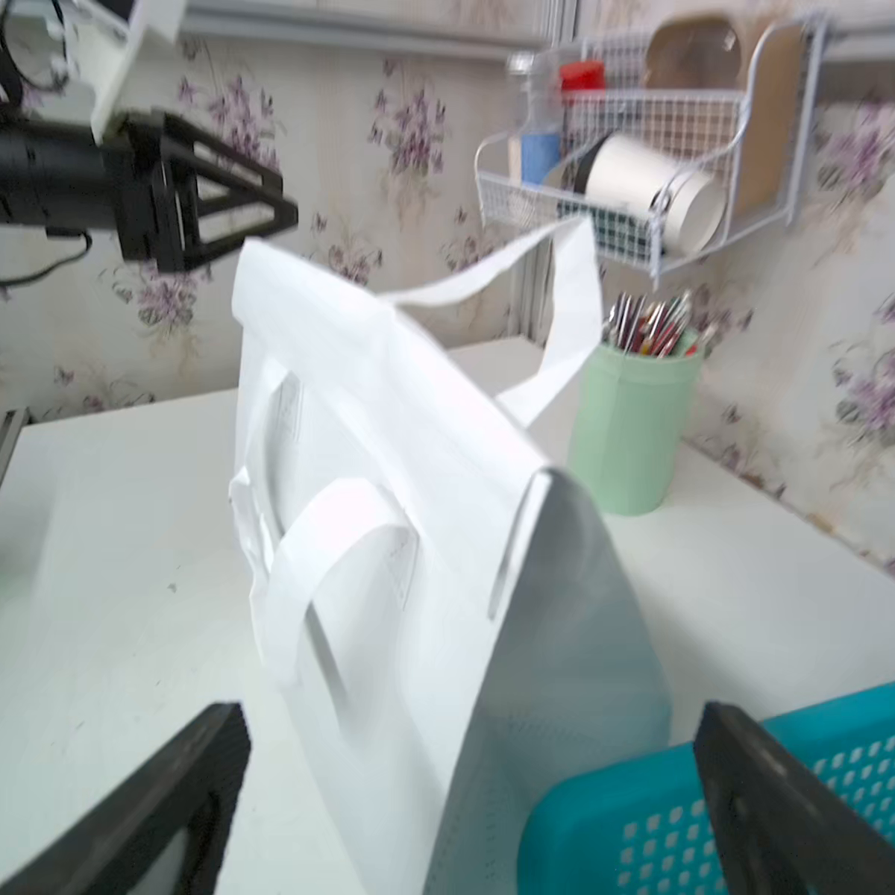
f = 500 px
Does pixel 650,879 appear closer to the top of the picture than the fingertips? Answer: No.
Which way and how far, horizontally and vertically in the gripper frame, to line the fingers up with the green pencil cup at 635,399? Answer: 14.6 cm to the right, 7.4 cm down.
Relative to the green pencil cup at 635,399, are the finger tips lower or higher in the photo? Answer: Lower.
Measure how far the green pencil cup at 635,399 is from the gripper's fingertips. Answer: Approximately 38.3 cm.
